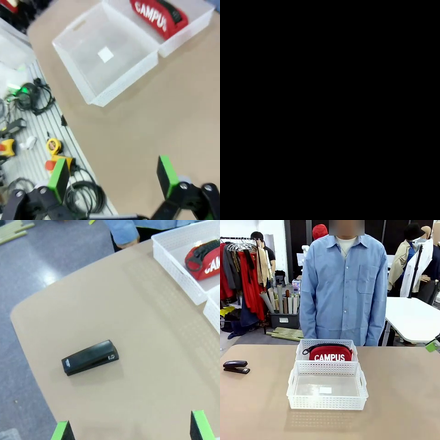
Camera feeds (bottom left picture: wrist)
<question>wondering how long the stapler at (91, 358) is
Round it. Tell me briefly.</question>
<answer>Approximately 5 in.</answer>
